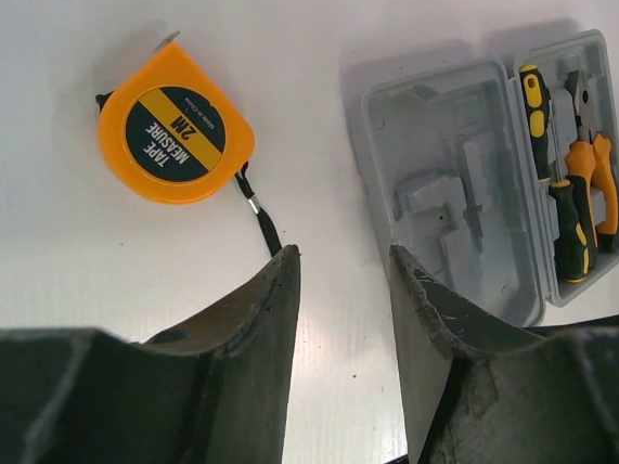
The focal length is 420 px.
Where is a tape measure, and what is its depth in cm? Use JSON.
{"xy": [175, 139], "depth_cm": 18.0}
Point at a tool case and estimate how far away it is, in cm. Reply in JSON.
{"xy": [456, 193], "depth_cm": 27.5}
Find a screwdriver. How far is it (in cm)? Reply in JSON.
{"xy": [571, 258], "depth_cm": 33.5}
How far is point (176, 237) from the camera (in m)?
0.202
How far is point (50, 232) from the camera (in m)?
0.176
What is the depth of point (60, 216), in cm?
17.7
